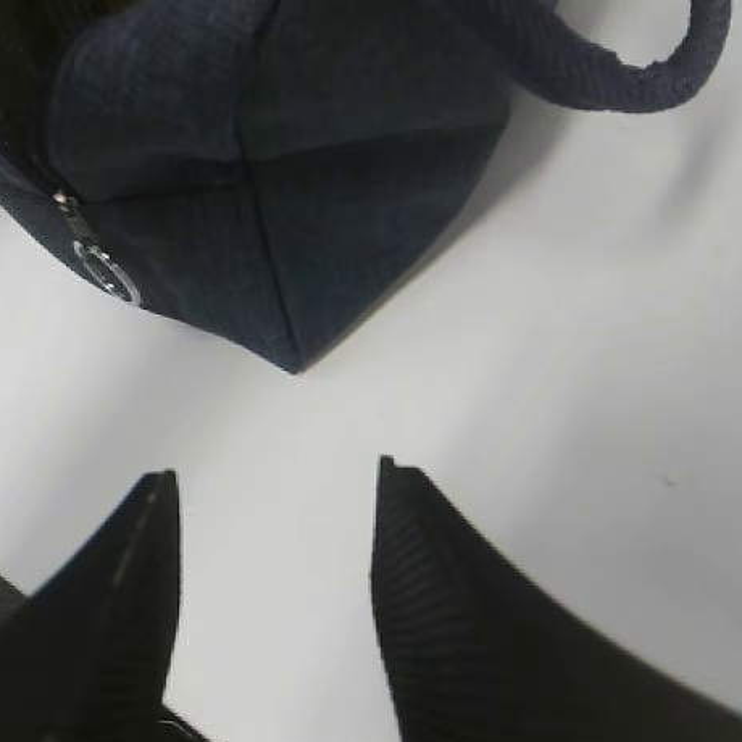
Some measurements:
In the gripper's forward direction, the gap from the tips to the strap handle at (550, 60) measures 0.08 metres.
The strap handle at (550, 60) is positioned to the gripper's right.
